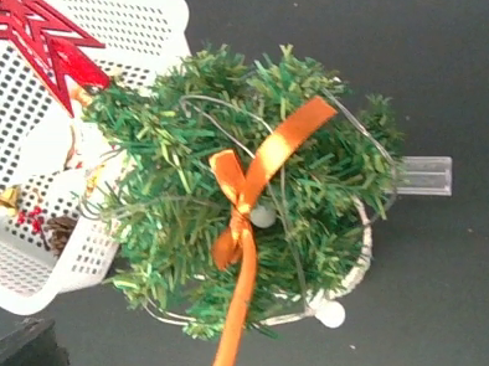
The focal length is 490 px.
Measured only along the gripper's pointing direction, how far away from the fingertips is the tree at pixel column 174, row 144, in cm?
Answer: 13.3 cm
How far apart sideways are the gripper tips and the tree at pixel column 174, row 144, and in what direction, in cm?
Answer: 5.3 cm left
